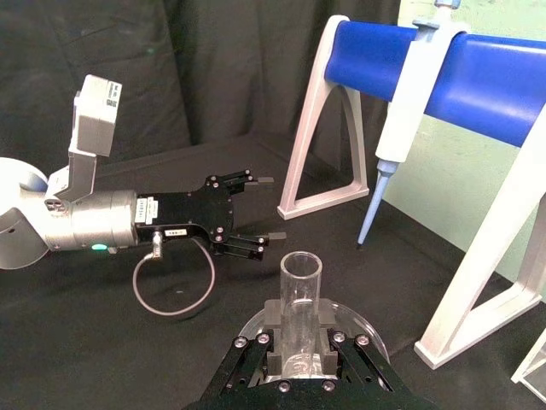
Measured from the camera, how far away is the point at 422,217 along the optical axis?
0.89m

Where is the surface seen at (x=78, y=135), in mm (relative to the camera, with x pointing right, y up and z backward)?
(-134, 49, -230)

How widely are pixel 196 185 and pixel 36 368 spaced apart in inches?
14.55

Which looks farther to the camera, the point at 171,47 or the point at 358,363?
the point at 171,47

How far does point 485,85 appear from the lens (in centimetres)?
26.2

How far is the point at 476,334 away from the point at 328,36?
0.38m

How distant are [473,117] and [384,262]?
8.89 inches

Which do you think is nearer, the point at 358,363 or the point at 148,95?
the point at 358,363

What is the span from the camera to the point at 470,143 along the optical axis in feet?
2.33

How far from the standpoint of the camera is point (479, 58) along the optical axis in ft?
0.87

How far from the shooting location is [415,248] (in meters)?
0.46

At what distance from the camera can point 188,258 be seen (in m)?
0.45

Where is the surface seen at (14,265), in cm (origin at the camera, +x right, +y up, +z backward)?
(-24.8, -5.7, -31.9)

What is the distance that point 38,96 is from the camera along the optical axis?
59.9cm

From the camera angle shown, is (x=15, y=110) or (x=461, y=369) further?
(x=15, y=110)

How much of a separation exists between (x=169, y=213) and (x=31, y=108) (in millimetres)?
467

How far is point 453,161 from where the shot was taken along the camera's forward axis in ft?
2.49
